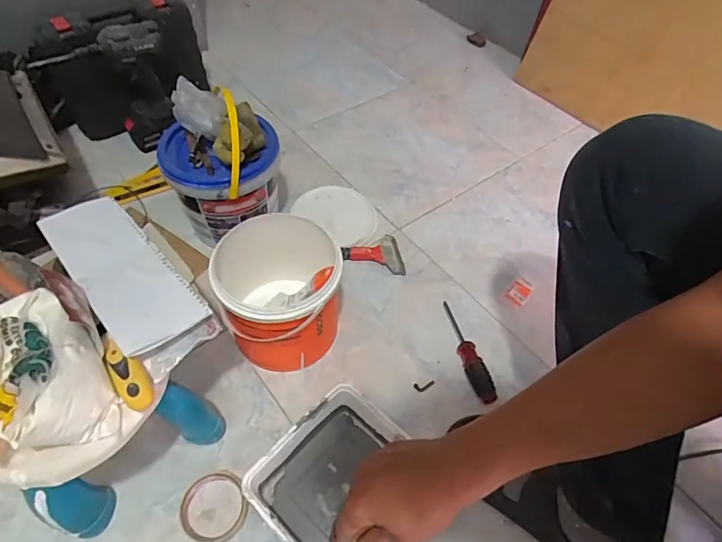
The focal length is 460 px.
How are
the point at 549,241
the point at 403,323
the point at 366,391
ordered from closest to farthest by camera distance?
the point at 366,391 < the point at 403,323 < the point at 549,241

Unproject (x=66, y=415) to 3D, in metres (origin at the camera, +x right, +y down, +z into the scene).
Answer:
(-0.281, 0.138, 0.435)

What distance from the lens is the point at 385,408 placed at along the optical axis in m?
0.72

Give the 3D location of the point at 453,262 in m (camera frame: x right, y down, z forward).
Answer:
(0.180, -0.016, 0.889)

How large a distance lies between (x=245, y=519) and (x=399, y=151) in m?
0.81

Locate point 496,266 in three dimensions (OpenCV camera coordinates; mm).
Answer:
(263, -8, 885)

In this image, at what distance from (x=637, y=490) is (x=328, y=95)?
1.05 meters

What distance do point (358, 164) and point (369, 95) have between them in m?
0.29

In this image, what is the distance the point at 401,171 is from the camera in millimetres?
1035

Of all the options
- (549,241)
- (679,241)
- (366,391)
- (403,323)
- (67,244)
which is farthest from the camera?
(549,241)

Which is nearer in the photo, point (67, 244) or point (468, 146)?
point (67, 244)

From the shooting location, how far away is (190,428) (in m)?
0.61

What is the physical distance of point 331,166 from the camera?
1.04 metres

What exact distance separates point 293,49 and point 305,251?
91.1cm

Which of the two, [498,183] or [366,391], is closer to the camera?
[366,391]

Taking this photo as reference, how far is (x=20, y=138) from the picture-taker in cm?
73.7

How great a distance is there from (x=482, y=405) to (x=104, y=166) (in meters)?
0.93

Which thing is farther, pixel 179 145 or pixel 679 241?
pixel 179 145

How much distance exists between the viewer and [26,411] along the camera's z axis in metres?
0.42

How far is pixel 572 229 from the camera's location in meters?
0.47

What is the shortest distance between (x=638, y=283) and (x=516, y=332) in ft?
1.18

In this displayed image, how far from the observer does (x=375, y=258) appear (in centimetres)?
87.9

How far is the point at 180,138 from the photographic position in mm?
781
